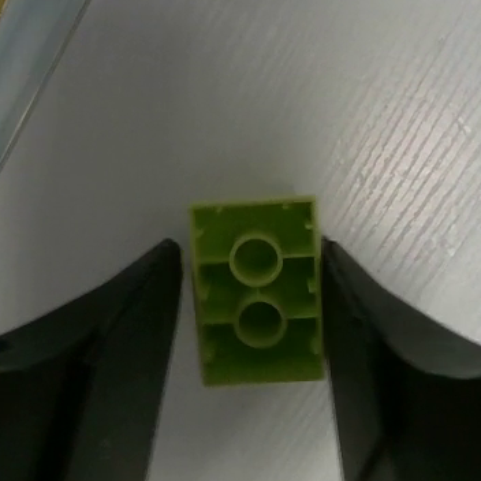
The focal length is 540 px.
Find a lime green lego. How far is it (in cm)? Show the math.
Position in the image: (254, 249)
Endpoints: (253, 203), (262, 382)
Size in the image = sqrt((262 - 253)**2 + (382 - 203)**2) = 179 px
Physical size ~ 4.4 cm
Distance from the camera = focal length * physical size / size in the image = 540 * 4.4 / 179 = 13.3 cm
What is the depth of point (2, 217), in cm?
15.3
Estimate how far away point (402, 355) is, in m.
0.072
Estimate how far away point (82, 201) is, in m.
0.152
